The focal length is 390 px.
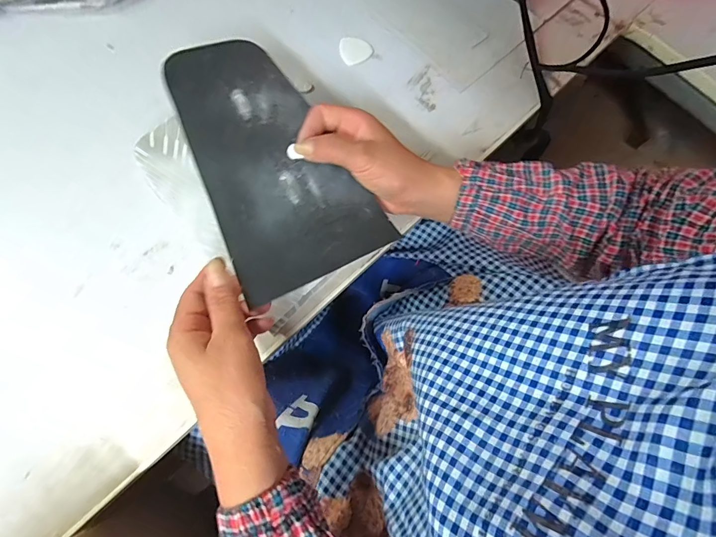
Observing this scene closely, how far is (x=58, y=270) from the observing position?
412mm

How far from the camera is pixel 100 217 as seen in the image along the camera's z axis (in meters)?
0.424

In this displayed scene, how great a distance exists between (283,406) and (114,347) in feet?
0.585

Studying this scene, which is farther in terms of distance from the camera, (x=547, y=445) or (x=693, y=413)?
(x=547, y=445)

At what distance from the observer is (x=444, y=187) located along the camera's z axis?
342mm

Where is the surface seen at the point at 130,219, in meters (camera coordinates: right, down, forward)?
(-0.240, -0.052, 0.415)

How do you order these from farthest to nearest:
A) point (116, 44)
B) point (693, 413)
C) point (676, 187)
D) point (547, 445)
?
1. point (116, 44)
2. point (676, 187)
3. point (547, 445)
4. point (693, 413)

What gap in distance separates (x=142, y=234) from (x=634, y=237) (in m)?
0.461

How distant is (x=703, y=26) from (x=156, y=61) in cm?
74.2

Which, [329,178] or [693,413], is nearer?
[693,413]

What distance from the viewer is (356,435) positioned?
390 millimetres

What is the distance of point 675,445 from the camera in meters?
0.165

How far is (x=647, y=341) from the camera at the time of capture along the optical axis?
201 millimetres

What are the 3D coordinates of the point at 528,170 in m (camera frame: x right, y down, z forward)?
(0.154, -0.089, 0.355)

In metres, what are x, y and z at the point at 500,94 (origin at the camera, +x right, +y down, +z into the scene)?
(0.179, -0.219, 0.494)

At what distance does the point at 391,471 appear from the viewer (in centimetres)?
32.1

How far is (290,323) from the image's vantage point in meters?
0.398

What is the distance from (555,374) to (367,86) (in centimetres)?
40.5

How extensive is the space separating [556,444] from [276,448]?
0.560 feet

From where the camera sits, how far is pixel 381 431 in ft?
1.232

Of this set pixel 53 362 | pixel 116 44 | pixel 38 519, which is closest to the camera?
pixel 38 519

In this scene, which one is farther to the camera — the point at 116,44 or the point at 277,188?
the point at 116,44

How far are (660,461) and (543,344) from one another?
3.30 inches
